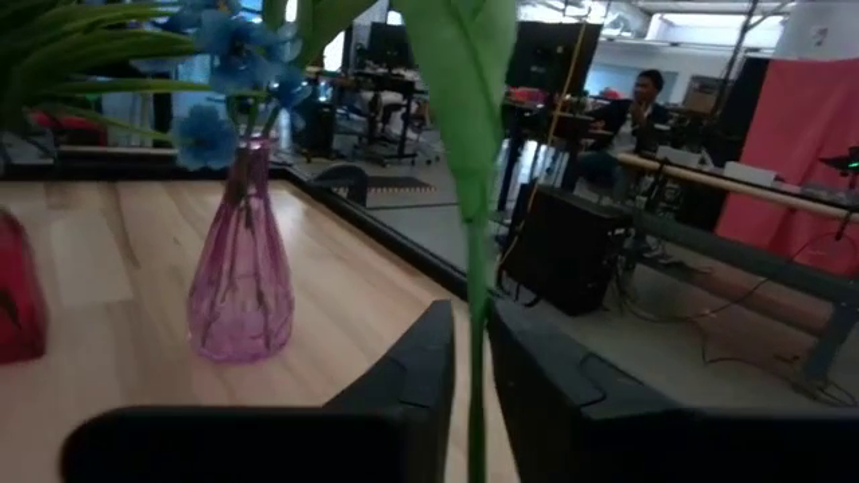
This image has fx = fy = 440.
How should the gripper move laterally to line up with the red vase near [22, 299]: to the right or to the left?
left
Can you tell me if the red vase near [22, 299] is right or left of the purple vase near [239, 299] in this shot?
left
Compared to the long green leaf near [51, 108], is the purple vase near [239, 299] more to the left or to the right in this photo?
right
Will the fingertips stop short of the purple vase near [239, 299] if the gripper is pushed forward 12 cm?
yep
Which vertical direction in the image should the gripper move in to line up with the long green leaf near [51, 108]?
up
